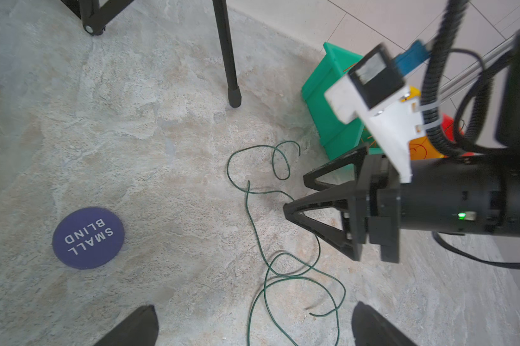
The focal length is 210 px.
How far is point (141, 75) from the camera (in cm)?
25.3
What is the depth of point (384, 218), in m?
0.153
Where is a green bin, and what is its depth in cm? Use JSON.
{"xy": [341, 137], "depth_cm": 32.2}
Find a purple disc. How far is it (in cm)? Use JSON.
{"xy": [90, 233], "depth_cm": 17.3}
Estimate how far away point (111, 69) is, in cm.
23.9
